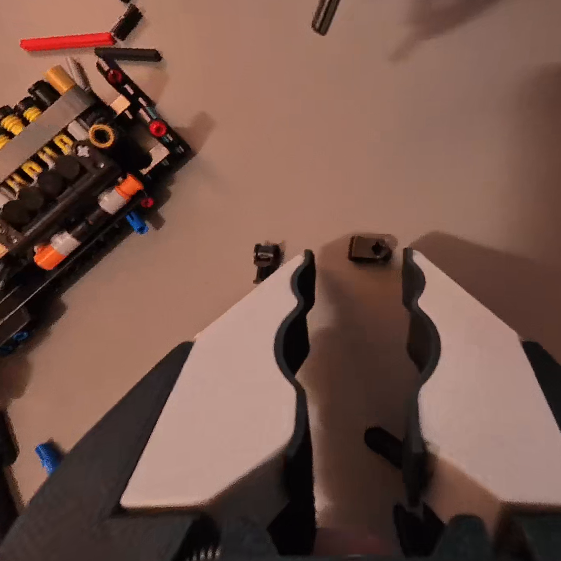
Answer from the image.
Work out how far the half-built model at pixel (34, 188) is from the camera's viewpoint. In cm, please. Roughly 16.6 centimetres.
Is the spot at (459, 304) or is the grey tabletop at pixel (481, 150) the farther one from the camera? The grey tabletop at pixel (481, 150), it's more distant.
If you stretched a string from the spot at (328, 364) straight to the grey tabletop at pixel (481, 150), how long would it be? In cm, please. It's about 9.9 centimetres.
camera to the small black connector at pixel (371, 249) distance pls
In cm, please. Around 15.2 centimetres.
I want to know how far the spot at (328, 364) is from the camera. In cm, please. The camera is 15.3 centimetres from the spot at (328, 364).
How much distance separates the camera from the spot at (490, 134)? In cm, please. About 15.0 centimetres.
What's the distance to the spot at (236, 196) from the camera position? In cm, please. That's 18.0 centimetres.
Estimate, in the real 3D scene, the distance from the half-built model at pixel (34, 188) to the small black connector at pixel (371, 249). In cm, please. They're about 11.9 centimetres apart.
